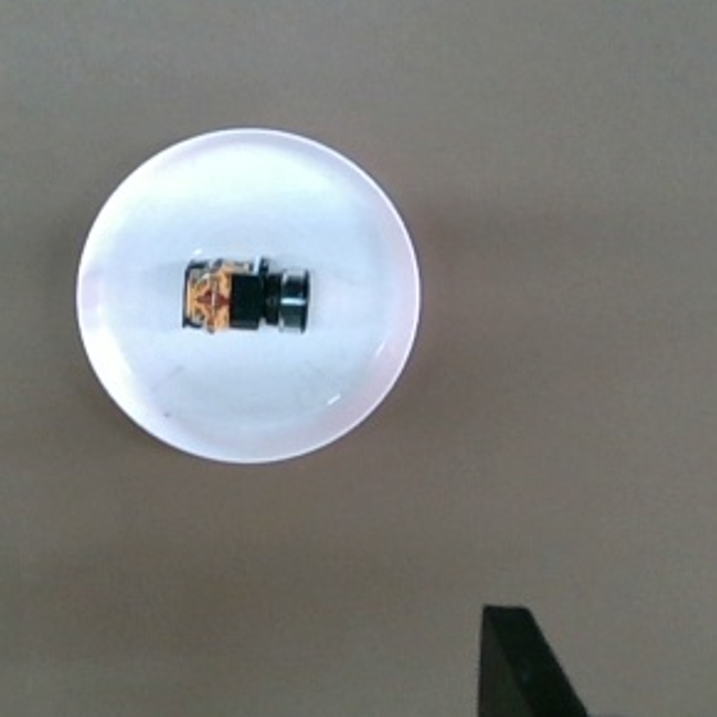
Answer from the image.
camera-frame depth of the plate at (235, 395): 54.3cm
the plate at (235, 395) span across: 18.6cm
